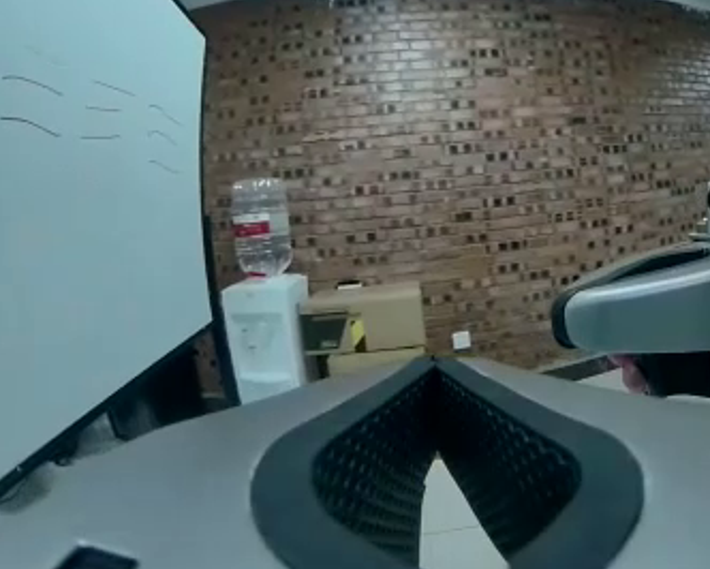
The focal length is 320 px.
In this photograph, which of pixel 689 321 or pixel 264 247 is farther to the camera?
pixel 264 247

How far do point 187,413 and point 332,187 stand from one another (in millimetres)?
1456

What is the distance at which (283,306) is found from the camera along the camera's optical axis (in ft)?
4.485

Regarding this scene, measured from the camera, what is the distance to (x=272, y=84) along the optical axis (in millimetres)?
1516

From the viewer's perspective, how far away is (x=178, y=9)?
623 mm

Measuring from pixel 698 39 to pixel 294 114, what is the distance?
9.390 feet

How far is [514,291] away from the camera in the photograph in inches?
63.07

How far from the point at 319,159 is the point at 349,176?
0.179 m

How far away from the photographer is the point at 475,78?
1.360 metres

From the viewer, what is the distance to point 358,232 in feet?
5.357

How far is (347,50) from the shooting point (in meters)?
1.420

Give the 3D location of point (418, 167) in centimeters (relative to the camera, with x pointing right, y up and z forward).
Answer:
(30.4, 57.6, 151.8)

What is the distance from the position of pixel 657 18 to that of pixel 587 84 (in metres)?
0.919

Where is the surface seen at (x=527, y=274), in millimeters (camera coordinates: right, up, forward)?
(896, 15, 1572)

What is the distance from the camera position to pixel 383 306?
1.358 metres

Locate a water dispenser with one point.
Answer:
[264,332]

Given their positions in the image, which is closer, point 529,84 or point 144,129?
point 144,129

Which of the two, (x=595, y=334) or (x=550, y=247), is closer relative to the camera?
(x=595, y=334)

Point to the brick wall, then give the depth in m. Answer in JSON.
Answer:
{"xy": [510, 165], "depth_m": 1.448}
